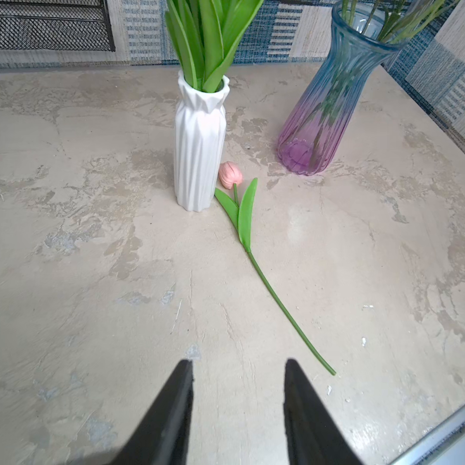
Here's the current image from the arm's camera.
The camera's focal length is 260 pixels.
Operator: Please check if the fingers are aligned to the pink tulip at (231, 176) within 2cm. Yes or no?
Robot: No
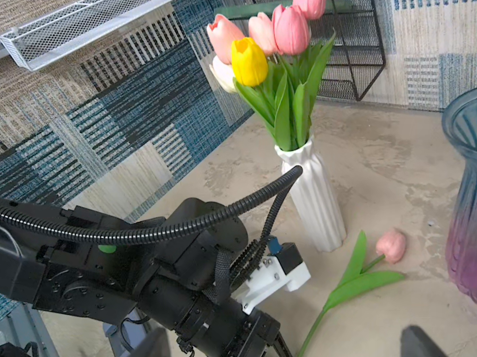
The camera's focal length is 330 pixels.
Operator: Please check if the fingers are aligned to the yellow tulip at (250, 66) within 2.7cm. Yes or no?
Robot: No
